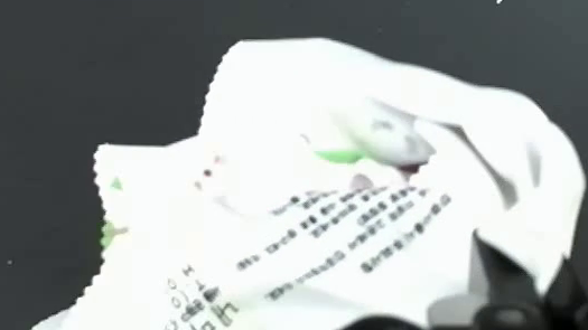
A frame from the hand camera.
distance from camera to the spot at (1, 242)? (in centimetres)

46.5 cm

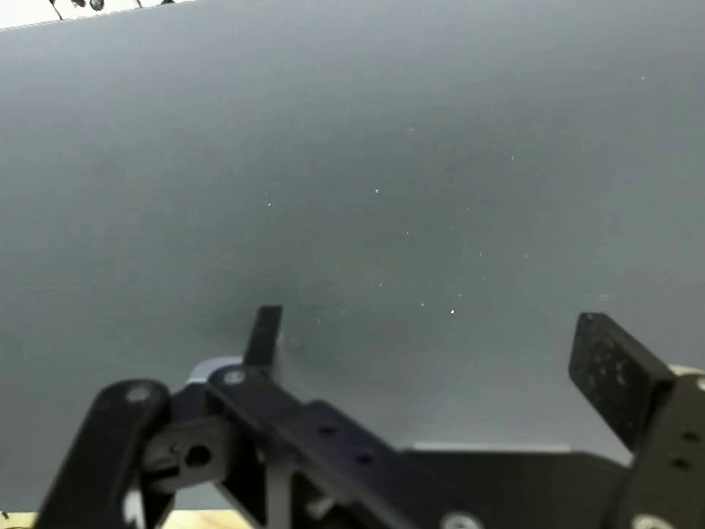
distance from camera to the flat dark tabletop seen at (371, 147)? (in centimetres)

56.9 cm

